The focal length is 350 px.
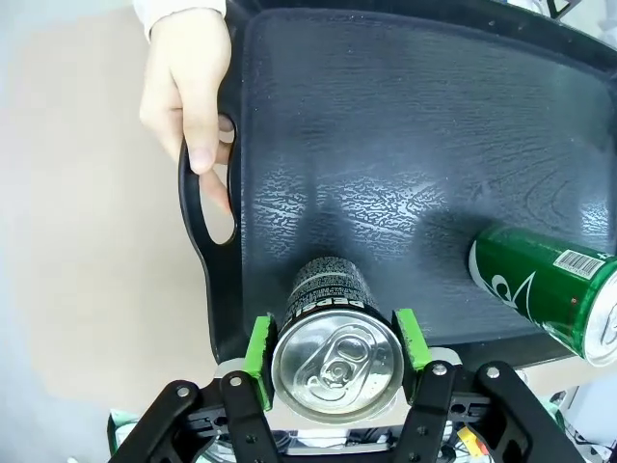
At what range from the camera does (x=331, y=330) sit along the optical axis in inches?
5.11

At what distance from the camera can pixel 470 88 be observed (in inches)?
9.68

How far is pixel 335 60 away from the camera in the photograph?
0.240 m

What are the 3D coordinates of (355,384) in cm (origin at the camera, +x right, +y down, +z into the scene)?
(1.9, 5.9, 13.0)

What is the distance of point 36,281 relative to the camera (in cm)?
41.0

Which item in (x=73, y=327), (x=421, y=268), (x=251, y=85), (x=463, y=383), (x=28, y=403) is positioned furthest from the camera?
(x=28, y=403)

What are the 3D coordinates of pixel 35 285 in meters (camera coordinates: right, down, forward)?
(-0.414, 0.076, 0.411)

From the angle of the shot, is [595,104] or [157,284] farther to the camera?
[157,284]

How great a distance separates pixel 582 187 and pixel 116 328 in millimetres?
583

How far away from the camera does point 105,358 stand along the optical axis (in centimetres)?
43.3

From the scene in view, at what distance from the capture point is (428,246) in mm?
269

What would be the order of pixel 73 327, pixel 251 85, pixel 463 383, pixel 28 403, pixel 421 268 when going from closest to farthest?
pixel 463 383
pixel 251 85
pixel 421 268
pixel 73 327
pixel 28 403

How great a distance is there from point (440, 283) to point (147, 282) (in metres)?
0.345

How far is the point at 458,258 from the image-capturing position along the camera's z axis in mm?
270

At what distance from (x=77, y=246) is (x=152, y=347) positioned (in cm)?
17.3

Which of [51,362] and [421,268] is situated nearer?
[421,268]

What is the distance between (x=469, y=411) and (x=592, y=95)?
33.7cm

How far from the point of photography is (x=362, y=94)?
0.805ft

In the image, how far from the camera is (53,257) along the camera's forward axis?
1.328 ft

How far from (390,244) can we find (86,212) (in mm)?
380

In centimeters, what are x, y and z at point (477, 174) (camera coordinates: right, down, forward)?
(13.7, -5.0, 25.9)

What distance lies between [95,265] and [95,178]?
11.5 cm

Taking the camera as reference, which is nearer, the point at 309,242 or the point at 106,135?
the point at 309,242
